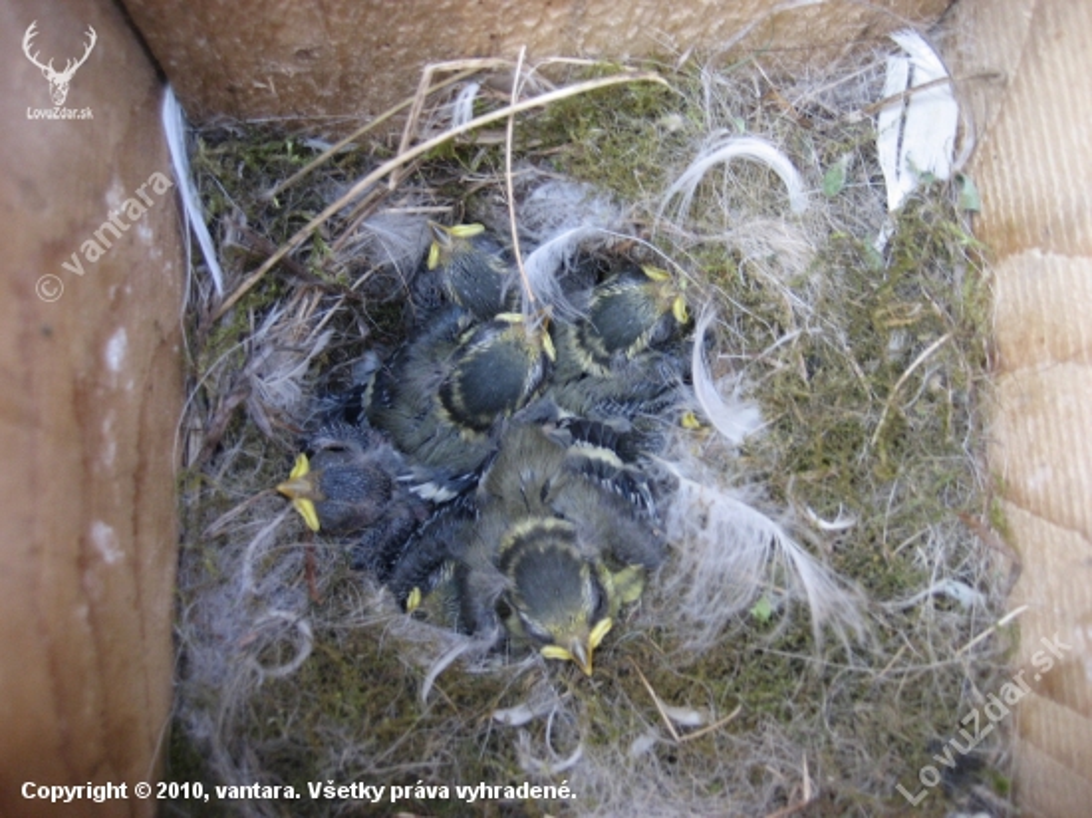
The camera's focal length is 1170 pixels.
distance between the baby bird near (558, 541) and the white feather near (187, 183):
8.3 centimeters
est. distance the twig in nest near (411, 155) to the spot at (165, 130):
3.8 centimeters
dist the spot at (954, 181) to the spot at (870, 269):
1.9 centimeters
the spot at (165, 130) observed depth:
18.3 centimeters
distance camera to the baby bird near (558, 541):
19.3 centimeters
